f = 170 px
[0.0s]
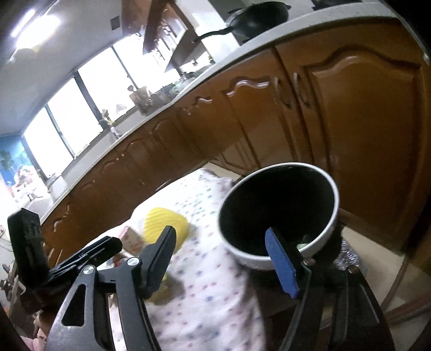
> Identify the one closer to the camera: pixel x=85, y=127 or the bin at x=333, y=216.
the bin at x=333, y=216
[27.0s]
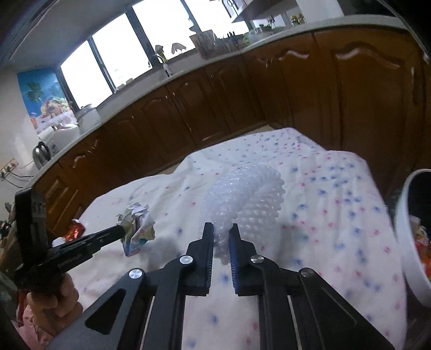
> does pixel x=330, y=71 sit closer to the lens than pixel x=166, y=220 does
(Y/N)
N
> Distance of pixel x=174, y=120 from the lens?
roughly 1330 mm
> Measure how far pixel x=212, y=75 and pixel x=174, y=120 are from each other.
roughly 504 mm
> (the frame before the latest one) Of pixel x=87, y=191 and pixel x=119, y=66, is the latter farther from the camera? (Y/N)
Y
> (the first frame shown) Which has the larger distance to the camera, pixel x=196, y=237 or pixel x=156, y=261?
pixel x=196, y=237
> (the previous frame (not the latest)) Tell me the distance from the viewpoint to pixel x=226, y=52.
roughly 801 mm
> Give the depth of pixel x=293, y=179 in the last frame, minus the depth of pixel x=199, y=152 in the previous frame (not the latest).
-1493 mm
